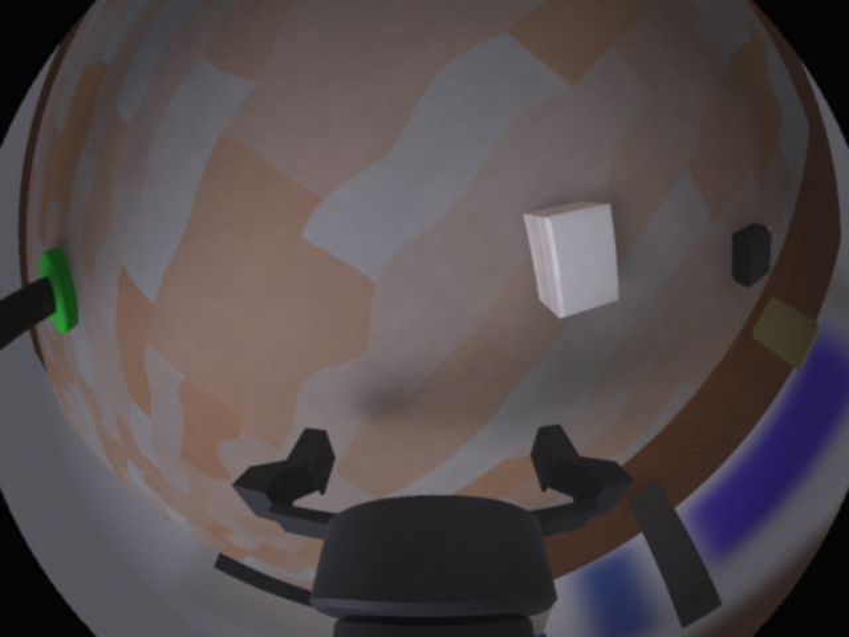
Question: In the image, to point at the plug located at [736, 254], up or down for the end effector?
Answer: up

Question: is it lined up with the point at [515, 466] within 4 cm or not
Answer: no

Question: How far to the left or right of where the gripper is pointing is the block located at [573, 256]? Use centimetres.
Answer: 5.0 cm right

Question: Test item: indicate whether the plug located at [736, 254] is located left or right of the gripper.
Answer: right

